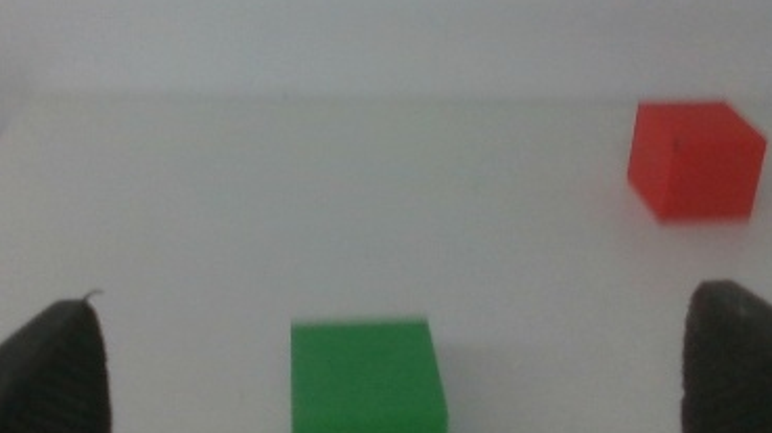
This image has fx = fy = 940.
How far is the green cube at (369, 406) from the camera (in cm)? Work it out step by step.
Actual size ≈ 4.9 cm
Endpoints: (291, 406), (444, 406)
Size in pixels = 444 − 291 = 153 px
Distance from the camera = focal length × actual size ÷ size in pixels = 940 × 4.9 ÷ 153 = 30.1 cm
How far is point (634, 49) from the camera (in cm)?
64.5
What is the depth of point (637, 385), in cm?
38.4
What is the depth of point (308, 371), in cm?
31.7
